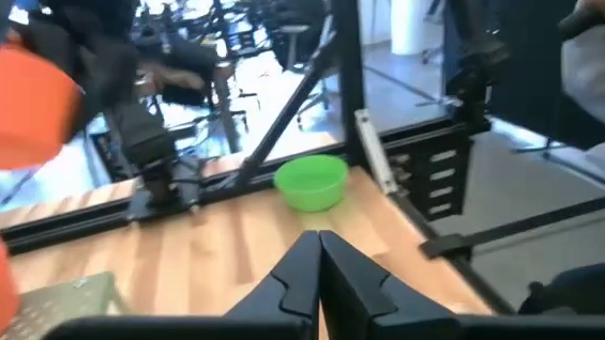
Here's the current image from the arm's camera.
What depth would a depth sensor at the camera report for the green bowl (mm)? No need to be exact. Approx. 620 mm.
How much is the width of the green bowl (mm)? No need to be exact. Approx. 120 mm.
